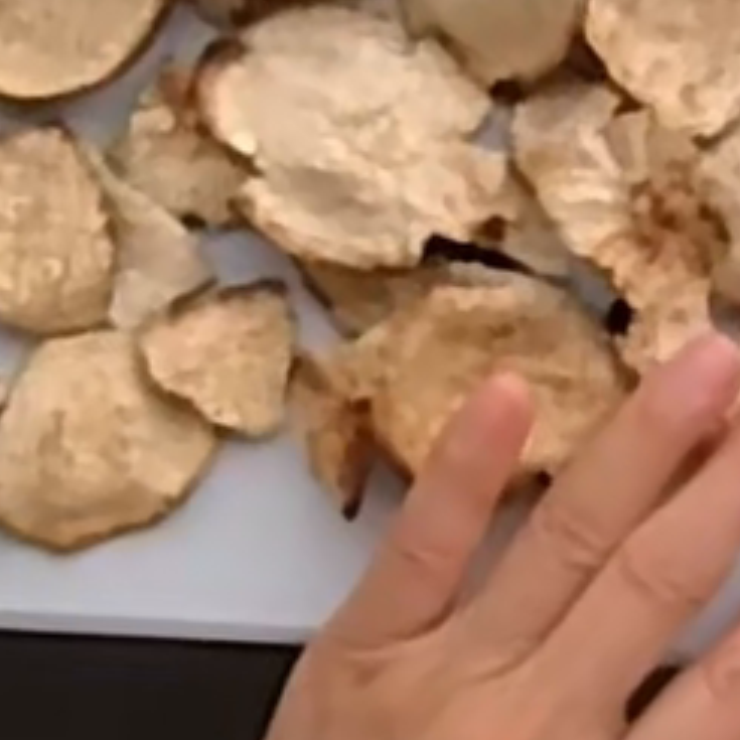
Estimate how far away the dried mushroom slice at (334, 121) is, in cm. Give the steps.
Opposite edges: (198, 105), (492, 105)
True size ≈ 5.3 cm
Size in the image = 492 − 198 = 294 px
Focal length ≈ 1940 px
Depth = focal length × true size / size in the image = 1940 × 5.3 / 294 = 35.0 cm
